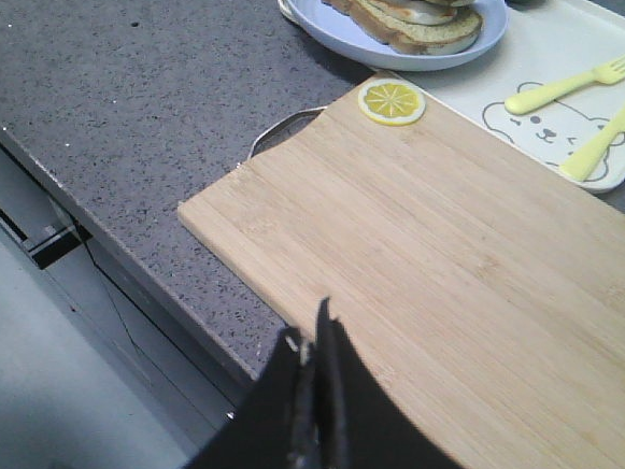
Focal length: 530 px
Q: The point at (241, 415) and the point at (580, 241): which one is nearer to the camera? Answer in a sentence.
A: Pretty sure it's the point at (241, 415).
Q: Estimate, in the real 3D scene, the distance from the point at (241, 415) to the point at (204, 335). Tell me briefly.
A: Somewhere around 275 mm.
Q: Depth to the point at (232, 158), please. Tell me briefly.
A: Roughly 430 mm from the viewpoint.
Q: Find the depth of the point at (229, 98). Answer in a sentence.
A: The point at (229, 98) sits about 472 mm away.
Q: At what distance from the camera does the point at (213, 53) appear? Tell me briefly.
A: 507 mm.
